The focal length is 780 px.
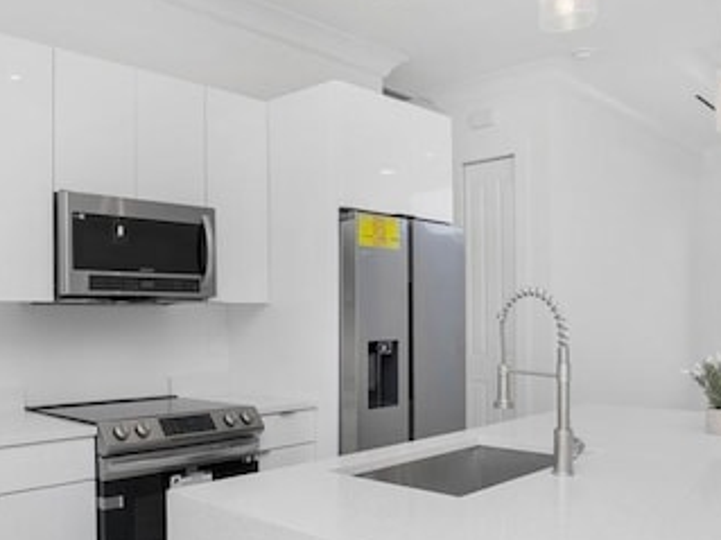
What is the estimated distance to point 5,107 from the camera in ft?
8.82

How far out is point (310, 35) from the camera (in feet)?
13.7

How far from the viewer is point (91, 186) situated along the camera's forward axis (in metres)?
2.98

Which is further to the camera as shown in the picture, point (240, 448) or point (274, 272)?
point (274, 272)

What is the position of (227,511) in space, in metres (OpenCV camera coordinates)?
(-0.28, 0.51, 1.60)

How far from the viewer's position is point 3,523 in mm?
2327

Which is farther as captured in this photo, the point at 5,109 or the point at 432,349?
the point at 432,349

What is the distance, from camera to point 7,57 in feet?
8.87

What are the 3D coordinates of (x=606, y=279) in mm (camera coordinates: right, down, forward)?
(1779, 79, 6058)

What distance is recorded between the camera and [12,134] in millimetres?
2707

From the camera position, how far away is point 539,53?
498cm

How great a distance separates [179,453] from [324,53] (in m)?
2.42

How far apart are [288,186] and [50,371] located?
4.55 feet

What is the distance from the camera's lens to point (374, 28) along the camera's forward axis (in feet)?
14.2

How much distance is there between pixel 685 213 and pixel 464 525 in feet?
22.6

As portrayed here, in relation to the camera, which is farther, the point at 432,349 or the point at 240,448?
the point at 432,349

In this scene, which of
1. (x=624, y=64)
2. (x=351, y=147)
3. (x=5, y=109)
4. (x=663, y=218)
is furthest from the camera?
(x=663, y=218)

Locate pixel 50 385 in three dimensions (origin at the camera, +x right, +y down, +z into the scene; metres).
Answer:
(-1.32, 0.49, 3.14)

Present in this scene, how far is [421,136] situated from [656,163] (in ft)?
12.1

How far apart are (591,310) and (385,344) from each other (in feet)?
8.36

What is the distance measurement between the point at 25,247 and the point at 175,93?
3.24 feet

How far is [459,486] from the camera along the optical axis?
2.19 meters

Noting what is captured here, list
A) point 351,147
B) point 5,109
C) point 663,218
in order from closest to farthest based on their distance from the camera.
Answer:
point 5,109 → point 351,147 → point 663,218
